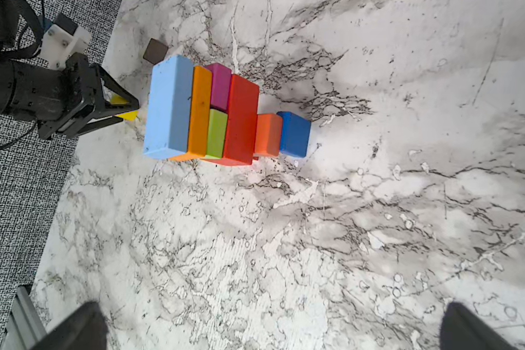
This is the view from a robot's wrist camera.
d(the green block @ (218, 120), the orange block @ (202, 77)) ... 0.03 m.
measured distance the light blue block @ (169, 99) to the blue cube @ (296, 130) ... 0.10 m.
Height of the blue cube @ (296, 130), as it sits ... 0.03 m.
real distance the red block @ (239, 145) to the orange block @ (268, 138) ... 0.02 m.
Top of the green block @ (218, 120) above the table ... 0.09 m.
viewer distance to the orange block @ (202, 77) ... 0.24 m.
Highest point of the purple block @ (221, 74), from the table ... 0.09 m.
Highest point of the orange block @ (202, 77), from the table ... 0.10 m.
